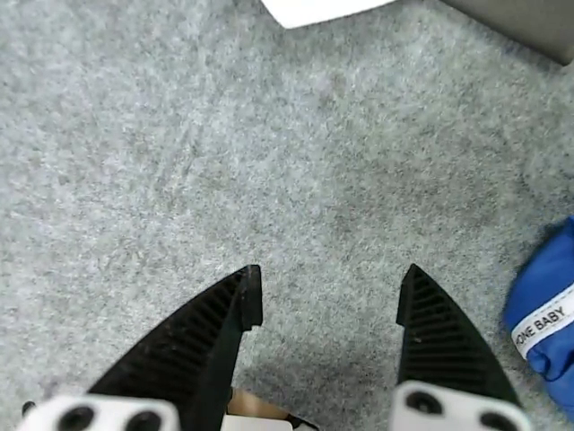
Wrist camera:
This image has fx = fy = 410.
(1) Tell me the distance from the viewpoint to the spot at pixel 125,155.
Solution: 165 mm
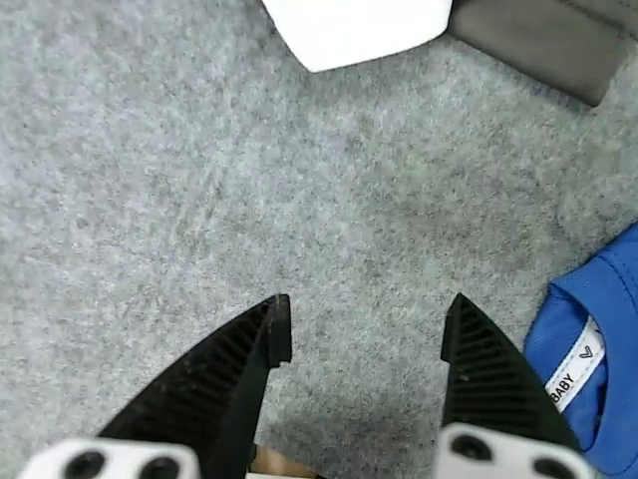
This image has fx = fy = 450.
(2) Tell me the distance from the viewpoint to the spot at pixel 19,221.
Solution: 181 mm
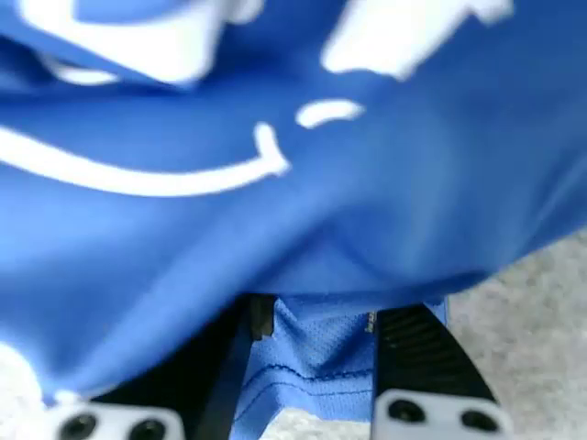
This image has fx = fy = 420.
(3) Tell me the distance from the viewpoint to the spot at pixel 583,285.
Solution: 118 mm
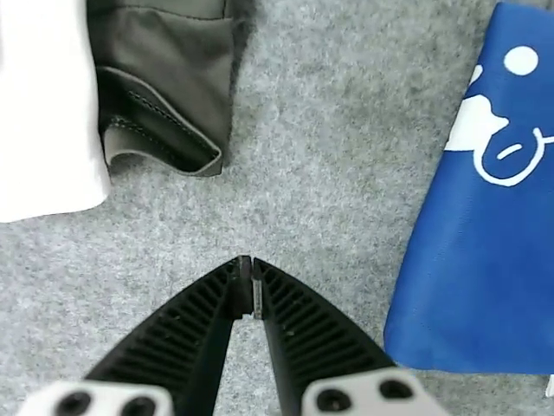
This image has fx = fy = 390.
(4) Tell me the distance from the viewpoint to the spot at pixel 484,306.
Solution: 193 mm
